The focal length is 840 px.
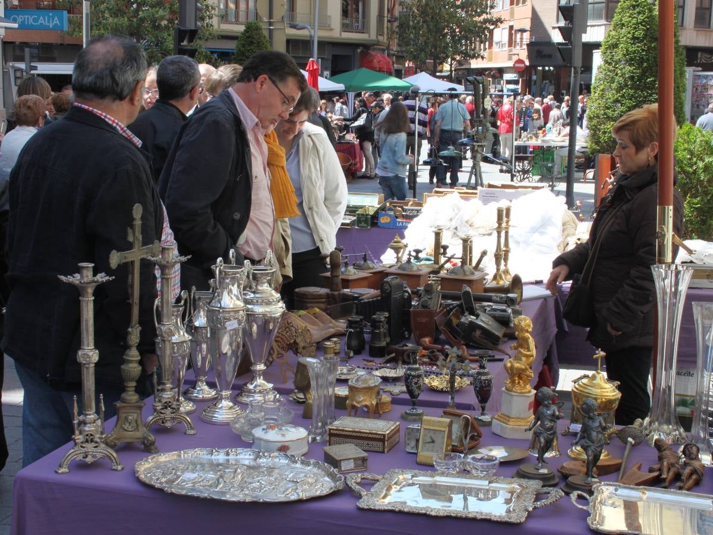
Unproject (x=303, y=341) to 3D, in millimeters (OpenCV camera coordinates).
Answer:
(-185, 260, 2938)

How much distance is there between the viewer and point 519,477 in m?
1.97

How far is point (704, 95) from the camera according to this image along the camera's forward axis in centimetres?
2144

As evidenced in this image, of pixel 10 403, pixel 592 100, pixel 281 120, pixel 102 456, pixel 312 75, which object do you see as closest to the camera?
pixel 102 456

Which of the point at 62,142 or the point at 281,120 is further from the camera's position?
the point at 281,120

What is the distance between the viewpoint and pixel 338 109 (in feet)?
74.0

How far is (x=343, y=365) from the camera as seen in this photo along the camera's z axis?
2.93m

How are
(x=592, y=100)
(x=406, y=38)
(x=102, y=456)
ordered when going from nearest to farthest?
(x=102, y=456), (x=592, y=100), (x=406, y=38)

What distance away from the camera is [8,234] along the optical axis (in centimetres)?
247

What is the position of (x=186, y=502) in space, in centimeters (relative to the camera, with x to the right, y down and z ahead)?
(-38, 53, 188)

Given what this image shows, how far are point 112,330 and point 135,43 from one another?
827mm

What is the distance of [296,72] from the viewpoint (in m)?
3.29

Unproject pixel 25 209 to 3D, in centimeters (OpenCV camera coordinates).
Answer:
(-94, -16, 237)

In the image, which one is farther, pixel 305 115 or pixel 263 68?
pixel 305 115

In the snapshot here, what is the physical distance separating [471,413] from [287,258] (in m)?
1.65

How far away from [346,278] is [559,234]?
226 centimetres

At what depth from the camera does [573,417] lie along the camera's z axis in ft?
7.61

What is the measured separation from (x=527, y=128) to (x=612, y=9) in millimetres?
14757

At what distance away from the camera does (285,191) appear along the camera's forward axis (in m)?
3.82

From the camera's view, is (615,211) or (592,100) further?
(592,100)

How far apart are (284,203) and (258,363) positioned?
139 centimetres

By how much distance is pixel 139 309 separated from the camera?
2345 millimetres

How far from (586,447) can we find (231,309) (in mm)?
1011
